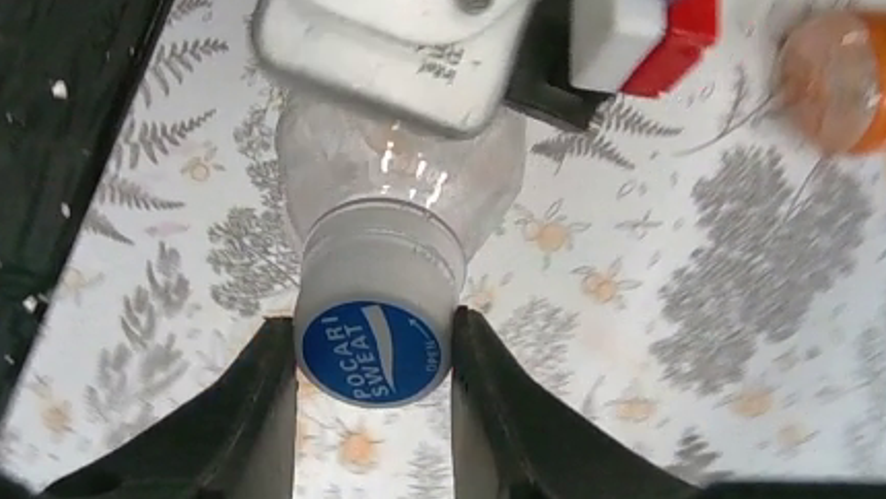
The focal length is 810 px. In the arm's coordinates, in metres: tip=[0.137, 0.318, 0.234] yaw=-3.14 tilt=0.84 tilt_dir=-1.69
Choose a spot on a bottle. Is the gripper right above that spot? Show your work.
Bottle: pixel (868, 79)
Going straight down, the gripper lands at: (378, 331)
Error right in the image ~ 0.211 m
Error up in the image ~ 0.071 m
Image right, in the arm's axes = (cos(yaw), sin(yaw)) = (cos(-3.14), sin(-3.14)) = (-1.000, -0.002)
Image up, in the arm's axes = (-sin(yaw), cos(yaw)) = (0.002, -1.000)
Move = error right * image right + error up * image up = 0.211 * (-1.000, -0.002) + 0.071 * (0.002, -1.000) = (-0.211, -0.071) m
Target = tip + move = (0.137, 0.318) + (-0.211, -0.071) = (-0.074, 0.247) m
Distance to move = sqrt((-0.211)**2 + (-0.071)**2) = 0.223 m
Lined up (within 0.02 m)? 0.223 >= 0.02, so no
